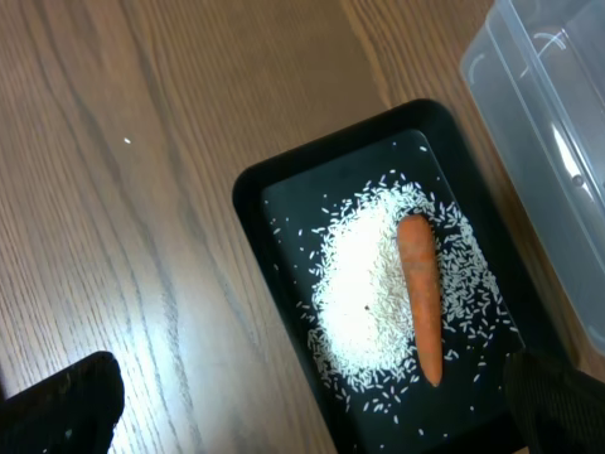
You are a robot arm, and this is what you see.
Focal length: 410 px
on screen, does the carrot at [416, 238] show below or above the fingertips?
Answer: The carrot at [416, 238] appears above the fingertips in the image.
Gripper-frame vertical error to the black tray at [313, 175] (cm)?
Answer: The gripper should go 4 centimetres down.
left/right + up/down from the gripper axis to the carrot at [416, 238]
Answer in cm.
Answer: The gripper should go 8 centimetres right and 8 centimetres down.
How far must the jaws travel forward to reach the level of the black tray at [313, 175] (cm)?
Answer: That'd be 27 centimetres.
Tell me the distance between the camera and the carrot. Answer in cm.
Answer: Estimated at 33 centimetres.
